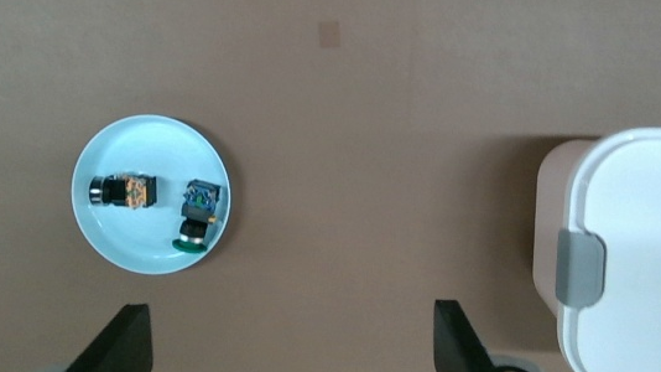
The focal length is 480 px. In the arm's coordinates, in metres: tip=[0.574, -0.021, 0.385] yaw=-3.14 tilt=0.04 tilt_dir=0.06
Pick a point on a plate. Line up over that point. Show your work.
Plate: at (155, 145)
Spot straight below the gripper: (329, 152)
Offset right in the image ≈ -0.205 m
Offset up in the image ≈ 0.011 m
Image right, in the arm's axes = (cos(yaw), sin(yaw)) = (cos(-3.14), sin(-3.14)) = (-1.000, -0.002)
Image up, in the arm's axes = (-sin(yaw), cos(yaw)) = (0.002, -1.000)
Move = offset right × image right + offset up × image up = -0.205 × (-1.000, -0.002) + 0.011 × (0.002, -1.000) = (0.205, -0.011) m
New position = tip + move = (0.574, -0.021) + (0.205, -0.011) = (0.779, -0.032) m
Length of the move = √(0.205² + (-0.011)²) = 0.205 m
Lined up already (within 0.02 m)? 0.205 ≥ 0.02, so no
